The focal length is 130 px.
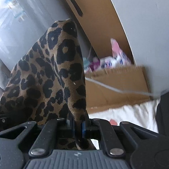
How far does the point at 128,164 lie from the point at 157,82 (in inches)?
22.51

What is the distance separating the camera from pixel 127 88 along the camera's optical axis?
55.9cm

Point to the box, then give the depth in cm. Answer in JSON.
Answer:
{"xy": [117, 85], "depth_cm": 56.4}

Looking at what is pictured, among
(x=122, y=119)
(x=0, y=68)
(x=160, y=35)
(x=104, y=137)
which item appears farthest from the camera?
(x=0, y=68)

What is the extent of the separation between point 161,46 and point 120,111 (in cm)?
35.1

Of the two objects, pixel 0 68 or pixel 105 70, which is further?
pixel 0 68

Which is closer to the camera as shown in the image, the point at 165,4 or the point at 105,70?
the point at 165,4

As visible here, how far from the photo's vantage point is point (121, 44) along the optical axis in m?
0.768

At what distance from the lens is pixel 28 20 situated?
0.532 metres

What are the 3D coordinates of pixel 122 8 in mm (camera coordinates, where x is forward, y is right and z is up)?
(363, 124, 239)

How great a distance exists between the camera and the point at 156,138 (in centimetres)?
6.3

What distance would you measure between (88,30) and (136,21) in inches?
16.79

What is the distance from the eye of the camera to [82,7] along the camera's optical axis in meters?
0.652

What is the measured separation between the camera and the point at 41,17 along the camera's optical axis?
0.548 metres

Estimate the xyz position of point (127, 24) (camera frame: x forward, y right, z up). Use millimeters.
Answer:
(398, 146, 198)

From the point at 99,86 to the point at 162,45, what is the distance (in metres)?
0.333

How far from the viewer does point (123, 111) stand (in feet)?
1.979

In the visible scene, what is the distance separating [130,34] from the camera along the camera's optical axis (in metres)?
0.421

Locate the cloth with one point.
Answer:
(51, 81)
